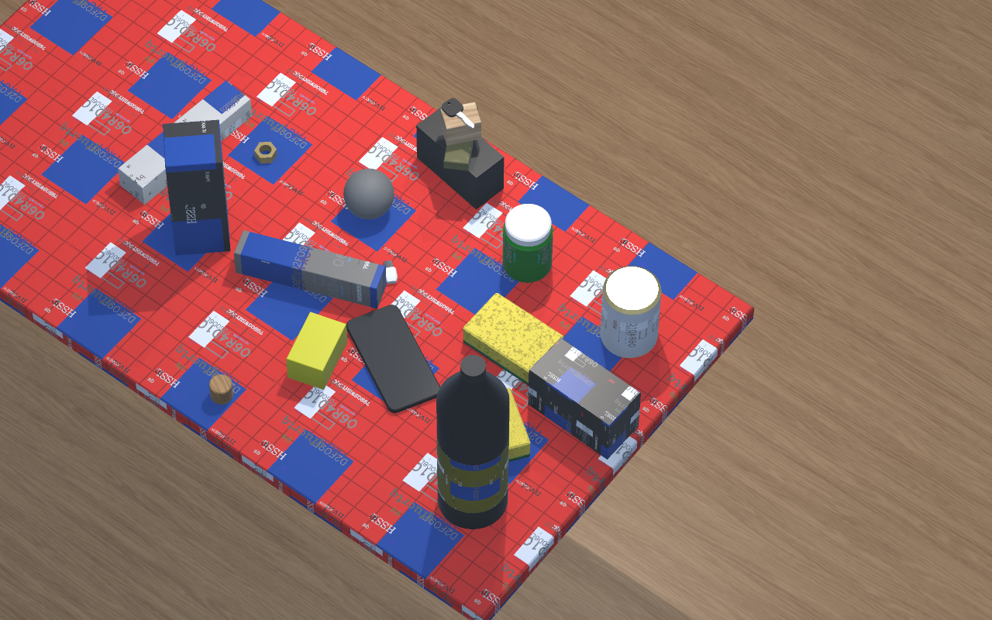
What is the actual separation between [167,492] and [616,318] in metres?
0.97

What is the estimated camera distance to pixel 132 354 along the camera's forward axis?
4.68m

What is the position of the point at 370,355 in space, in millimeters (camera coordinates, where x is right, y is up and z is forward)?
(-161, -58, 4672)

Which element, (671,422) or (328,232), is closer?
(328,232)

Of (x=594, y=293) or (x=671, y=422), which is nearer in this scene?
(x=594, y=293)

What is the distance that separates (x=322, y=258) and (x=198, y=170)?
211 millimetres

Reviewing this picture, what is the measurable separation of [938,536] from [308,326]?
1.12 m

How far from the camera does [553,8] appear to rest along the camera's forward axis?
228.03 inches

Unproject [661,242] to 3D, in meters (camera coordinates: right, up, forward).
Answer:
(0.252, 0.103, 5.546)

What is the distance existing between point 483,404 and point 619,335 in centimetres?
36.1

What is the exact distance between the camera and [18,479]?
5.31 metres

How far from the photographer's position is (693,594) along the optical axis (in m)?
5.21

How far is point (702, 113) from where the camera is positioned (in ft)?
18.64

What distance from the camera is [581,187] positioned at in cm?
560.1

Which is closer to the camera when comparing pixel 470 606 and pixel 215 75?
pixel 470 606

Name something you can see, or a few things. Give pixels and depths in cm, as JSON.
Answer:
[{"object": "box", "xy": [583, 398], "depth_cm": 455.1}]

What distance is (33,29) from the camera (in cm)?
496.8

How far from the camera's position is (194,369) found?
15.315 ft
